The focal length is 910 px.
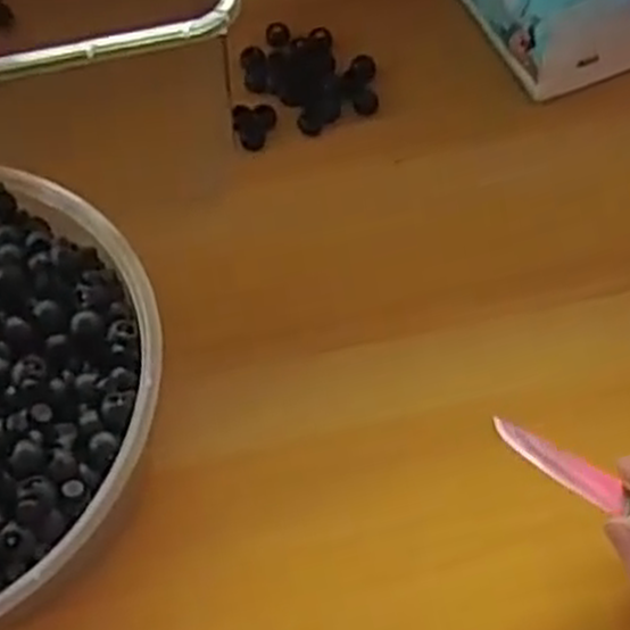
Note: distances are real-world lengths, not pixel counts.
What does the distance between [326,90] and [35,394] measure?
0.288 metres

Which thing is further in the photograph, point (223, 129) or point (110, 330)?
point (223, 129)

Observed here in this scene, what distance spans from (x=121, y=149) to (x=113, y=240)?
0.154m

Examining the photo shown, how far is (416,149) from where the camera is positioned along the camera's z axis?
22.47 inches

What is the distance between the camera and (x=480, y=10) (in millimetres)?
601

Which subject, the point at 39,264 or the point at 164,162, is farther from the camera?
the point at 164,162

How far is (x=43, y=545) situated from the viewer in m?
0.369

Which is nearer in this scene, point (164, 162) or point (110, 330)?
point (110, 330)

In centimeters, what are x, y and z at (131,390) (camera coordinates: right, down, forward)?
(-8.0, 3.3, 40.3)

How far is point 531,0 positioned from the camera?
0.536 m

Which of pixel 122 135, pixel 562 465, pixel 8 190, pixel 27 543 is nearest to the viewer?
pixel 27 543

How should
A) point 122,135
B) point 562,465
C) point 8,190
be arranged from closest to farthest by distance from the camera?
point 562,465 < point 8,190 < point 122,135

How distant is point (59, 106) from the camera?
556 mm

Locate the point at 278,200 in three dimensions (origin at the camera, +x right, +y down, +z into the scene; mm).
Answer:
(-23, -71, 570)

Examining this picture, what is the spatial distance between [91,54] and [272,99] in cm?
18.3

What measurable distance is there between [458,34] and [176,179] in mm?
209

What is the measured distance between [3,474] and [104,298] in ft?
0.305

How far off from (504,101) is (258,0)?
0.628ft

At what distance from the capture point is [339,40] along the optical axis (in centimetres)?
61.1

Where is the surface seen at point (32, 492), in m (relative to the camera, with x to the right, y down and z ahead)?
(-0.112, 0.071, 0.367)

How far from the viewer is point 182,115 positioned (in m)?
0.571

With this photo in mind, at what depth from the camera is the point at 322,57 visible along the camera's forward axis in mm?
604

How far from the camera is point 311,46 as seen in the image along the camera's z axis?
61.1 cm
